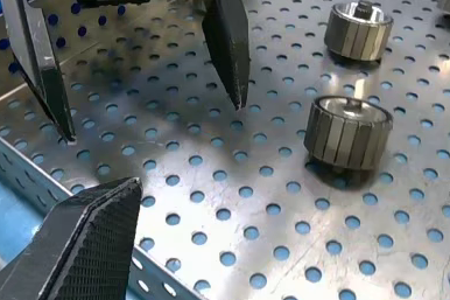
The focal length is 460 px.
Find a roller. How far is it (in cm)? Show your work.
Pixel: (347, 131)
Endpoints: (306, 125), (386, 142)
Apparent span = √((386 − 306)² + (142 − 125)²) = 82 px
Physical span ≈ 3.5 cm
Distance = focal length × physical span / apparent span = 460 × 3.5 / 82 = 19.6 cm
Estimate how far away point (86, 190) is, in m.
0.092
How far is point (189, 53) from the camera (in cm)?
27.0
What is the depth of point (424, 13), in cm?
30.0
